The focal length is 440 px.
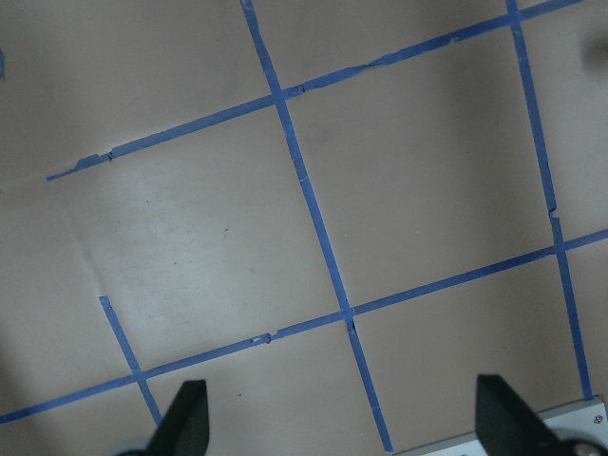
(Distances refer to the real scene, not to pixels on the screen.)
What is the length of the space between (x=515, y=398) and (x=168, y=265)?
405 mm

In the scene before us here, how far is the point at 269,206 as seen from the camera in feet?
1.511

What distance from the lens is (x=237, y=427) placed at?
20.44 inches

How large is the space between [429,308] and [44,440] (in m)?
0.477

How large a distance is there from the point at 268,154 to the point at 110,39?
185mm

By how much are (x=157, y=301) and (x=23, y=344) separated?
0.162m

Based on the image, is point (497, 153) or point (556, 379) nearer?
point (497, 153)

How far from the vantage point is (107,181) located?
1.485 ft

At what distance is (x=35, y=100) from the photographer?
434mm

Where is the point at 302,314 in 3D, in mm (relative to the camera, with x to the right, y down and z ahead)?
(-4, 96, 488)

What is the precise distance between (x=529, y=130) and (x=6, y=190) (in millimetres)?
538

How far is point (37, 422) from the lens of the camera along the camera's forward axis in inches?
20.26

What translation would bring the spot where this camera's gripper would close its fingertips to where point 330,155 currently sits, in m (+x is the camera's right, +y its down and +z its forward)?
(0.013, -0.132, 0.289)

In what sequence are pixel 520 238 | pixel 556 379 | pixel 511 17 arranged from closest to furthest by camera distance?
pixel 511 17, pixel 520 238, pixel 556 379

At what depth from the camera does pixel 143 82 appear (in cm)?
43.1

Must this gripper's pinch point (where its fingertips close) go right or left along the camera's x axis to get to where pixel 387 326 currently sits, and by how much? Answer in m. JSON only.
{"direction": "right", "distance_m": 0.079}

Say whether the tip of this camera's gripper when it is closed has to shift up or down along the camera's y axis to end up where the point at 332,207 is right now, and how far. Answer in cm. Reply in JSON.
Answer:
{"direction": "up", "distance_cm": 7.9}

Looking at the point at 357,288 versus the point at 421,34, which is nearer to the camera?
the point at 421,34

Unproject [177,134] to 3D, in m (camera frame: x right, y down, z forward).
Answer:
(-0.129, -0.094, 0.443)

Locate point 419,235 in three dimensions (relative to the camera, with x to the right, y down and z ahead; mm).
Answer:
(120, 7, 470)

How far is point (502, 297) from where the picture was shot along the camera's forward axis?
48.7 cm

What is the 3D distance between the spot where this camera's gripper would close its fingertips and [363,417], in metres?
0.398

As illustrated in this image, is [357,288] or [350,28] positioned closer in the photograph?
[350,28]

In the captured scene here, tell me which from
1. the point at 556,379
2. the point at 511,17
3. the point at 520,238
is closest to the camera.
the point at 511,17

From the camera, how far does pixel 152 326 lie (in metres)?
0.489

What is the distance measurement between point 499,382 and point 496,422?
12 millimetres

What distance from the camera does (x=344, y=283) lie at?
481mm
